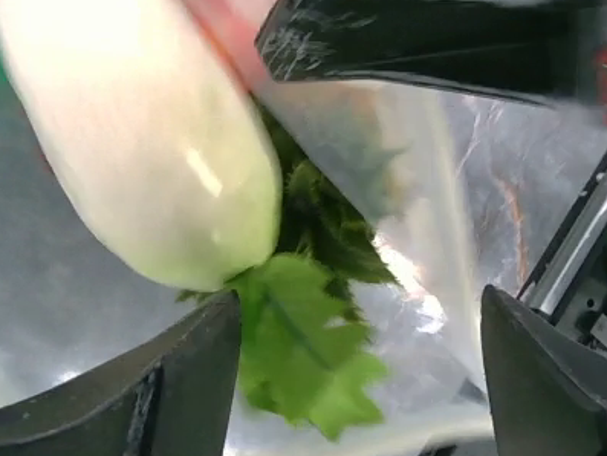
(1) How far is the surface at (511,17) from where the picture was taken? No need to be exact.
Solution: approximately 11 cm
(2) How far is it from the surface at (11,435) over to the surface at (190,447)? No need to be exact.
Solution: approximately 4 cm
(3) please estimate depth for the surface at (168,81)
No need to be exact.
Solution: approximately 16 cm
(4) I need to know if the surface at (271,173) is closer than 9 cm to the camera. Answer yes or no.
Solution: no
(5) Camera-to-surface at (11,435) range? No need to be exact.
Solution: approximately 7 cm
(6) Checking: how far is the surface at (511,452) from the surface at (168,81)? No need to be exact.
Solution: approximately 12 cm
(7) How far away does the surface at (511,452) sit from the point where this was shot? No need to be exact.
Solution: approximately 11 cm
